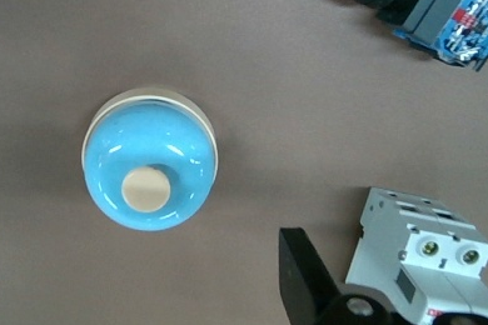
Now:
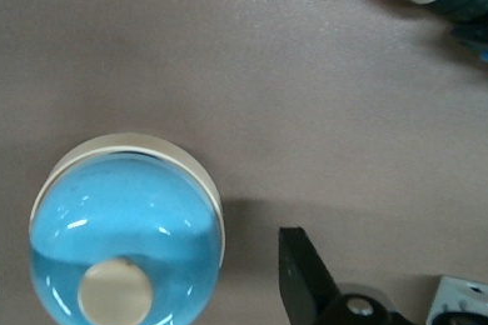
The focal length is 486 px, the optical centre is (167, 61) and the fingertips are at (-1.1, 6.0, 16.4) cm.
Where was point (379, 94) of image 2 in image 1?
[326, 59]
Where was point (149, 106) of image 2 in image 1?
[164, 68]
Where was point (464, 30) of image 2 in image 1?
[382, 14]
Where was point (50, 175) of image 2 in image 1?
[95, 118]
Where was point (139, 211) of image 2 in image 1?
[160, 138]
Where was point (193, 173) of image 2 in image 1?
[196, 114]
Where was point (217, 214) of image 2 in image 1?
[212, 142]
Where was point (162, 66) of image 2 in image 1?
[173, 39]
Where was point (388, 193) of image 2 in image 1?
[333, 129]
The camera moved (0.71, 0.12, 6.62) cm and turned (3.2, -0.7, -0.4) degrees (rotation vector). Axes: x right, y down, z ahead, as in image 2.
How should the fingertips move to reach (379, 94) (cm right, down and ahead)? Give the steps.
In image 1: (326, 59)
Lens distortion: small
Without the rotation = (326, 59) rotated by (-3.2, 0.7, 0.4) degrees = (333, 87)
Shift in x = 333 - 379 = -46 px
Pixels from centre = 333 - 167 = 166 px
Depth = (focal length * move right - pixels from centre * move ahead) / shift = (486 * 0.71 - 166 * 6.62) / (-46) = (345.06 - 1098.92) / (-46) = -753.86 / (-46) = 16.4 cm
Right of the camera = (x - centre x) * depth / focal length = (379 - 167) * 16.4 / 486 = 7.2 cm
Down from the camera = (y - centre y) * depth / focal length = (94 - 61) * 16.4 / 486 = 1.1 cm
Offset = (right, down, depth) - fingertips = (7.2, 1.1, 16.4) - (-1.1, 6.0, 16.4) = (8.3, -4.9, 0.0) cm
Between the fingers? no
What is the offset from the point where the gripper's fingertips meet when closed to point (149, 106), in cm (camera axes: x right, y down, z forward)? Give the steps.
In image 1: (164, 68)
Lens distortion: small
Without the rotation = (164, 68) rotated by (-3.2, 0.7, 0.4) degrees = (170, 95)
Shift in x = 170 - 149 = 21 px
Pixels from centre = 170 - 167 = 3 px
Depth = (focal length * move right - pixels from centre * move ahead) / shift = (486 * 0.71 - 3 * 6.62) / 21 = (345.06 - 19.86) / 21 = 325.2 / 21 = 15.5 cm
Right of the camera = (x - centre x) * depth / focal length = (149 - 167) * 15.5 / 486 = -0.6 cm
Down from the camera = (y - centre y) * depth / focal length = (106 - 61) * 15.5 / 486 = 1.4 cm
Offset = (right, down, depth) - fingertips = (-0.6, 1.4, 15.5) - (-1.1, 6.0, 16.4) = (0.5, -4.6, -0.9) cm
Between the fingers? no
